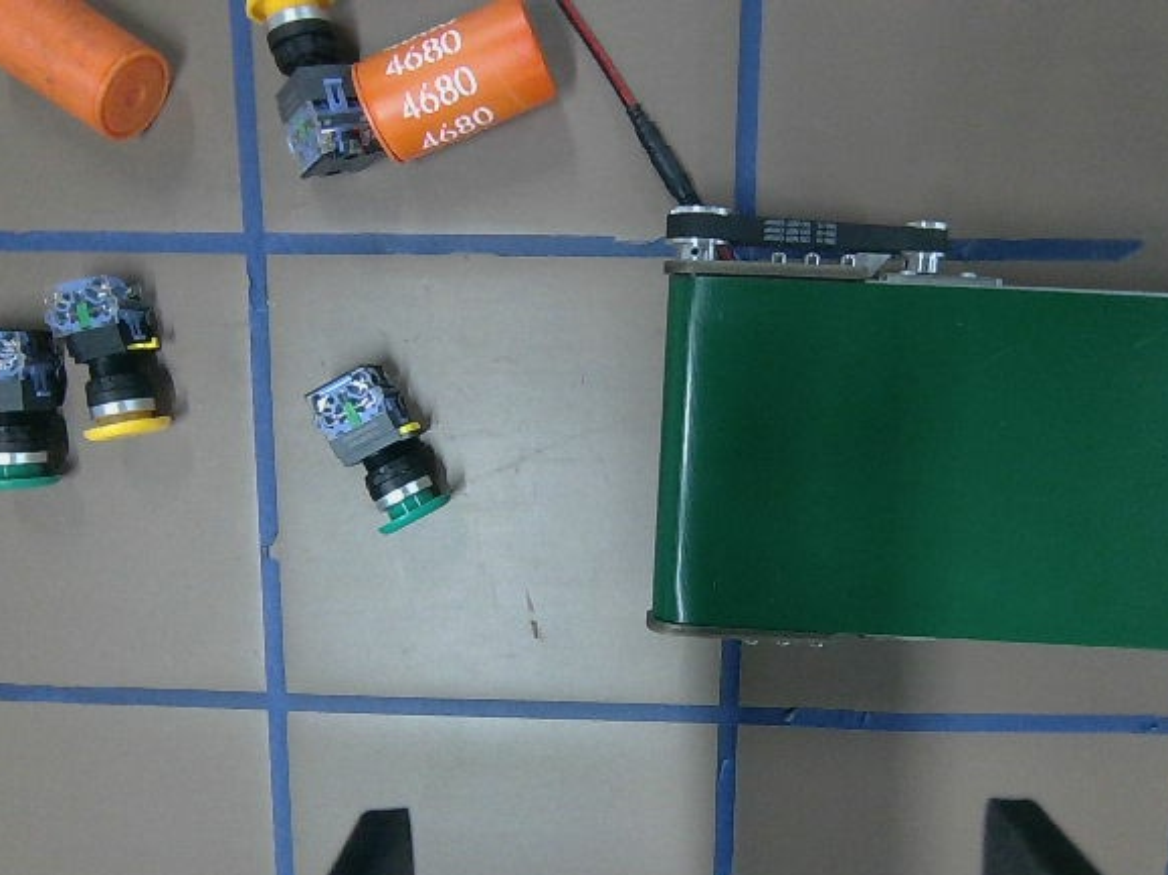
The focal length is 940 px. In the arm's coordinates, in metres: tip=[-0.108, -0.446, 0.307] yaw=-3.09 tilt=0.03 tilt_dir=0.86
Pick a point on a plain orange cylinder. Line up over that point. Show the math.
Plain orange cylinder: at (53, 45)
Where the gripper would land: (663, 543)
Gap right in the picture ≈ -0.262 m
Gap up in the picture ≈ 0.221 m
Picture right, in the arm's axes = (cos(yaw), sin(yaw)) = (cos(-3.09), sin(-3.09)) = (-0.999, -0.052)
Picture up, in the arm's axes = (-sin(yaw), cos(yaw)) = (0.052, -0.999)
Move = gap right × picture right + gap up × picture up = -0.262 × (-0.999, -0.052) + 0.221 × (0.052, -0.999) = (0.273, -0.207) m
New position = tip + move = (-0.108, -0.446) + (0.273, -0.207) = (0.165, -0.653) m
Length of the move = √(0.273² + (-0.207)²) = 0.343 m
Lined up before moving (within 0.02 m)? 0.343 ≥ 0.02, so no
